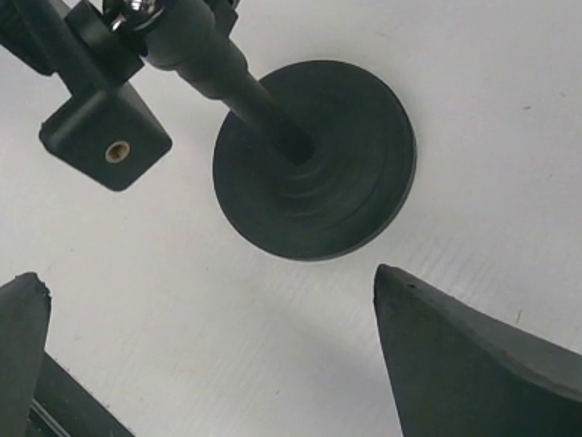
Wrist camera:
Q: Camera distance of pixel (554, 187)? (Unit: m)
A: About 0.289 m.
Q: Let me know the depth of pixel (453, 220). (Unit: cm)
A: I'd say 29.9 cm.
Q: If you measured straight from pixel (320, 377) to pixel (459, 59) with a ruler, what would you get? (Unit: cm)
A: Roughly 17.8 cm.
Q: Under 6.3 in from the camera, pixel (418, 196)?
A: No.
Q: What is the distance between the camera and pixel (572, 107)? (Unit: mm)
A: Looks like 294 mm.
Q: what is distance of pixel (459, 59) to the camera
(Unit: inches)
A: It's about 12.4 in away.
